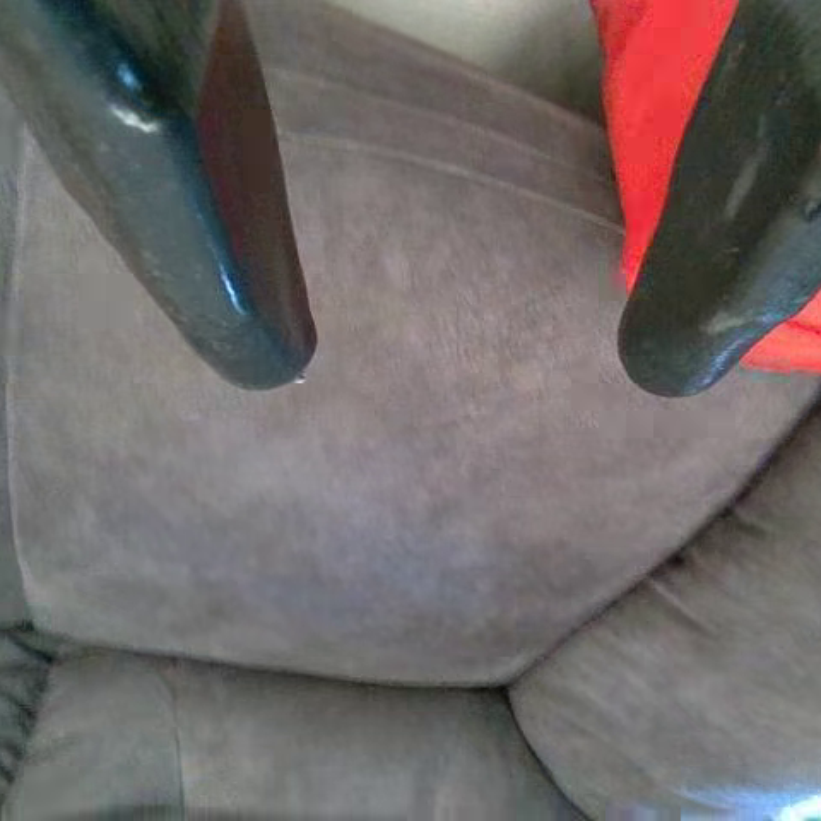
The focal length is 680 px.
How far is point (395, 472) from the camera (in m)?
0.42
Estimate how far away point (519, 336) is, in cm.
38.0
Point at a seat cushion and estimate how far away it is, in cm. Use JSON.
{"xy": [141, 736], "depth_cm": 59.5}
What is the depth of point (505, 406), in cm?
40.1
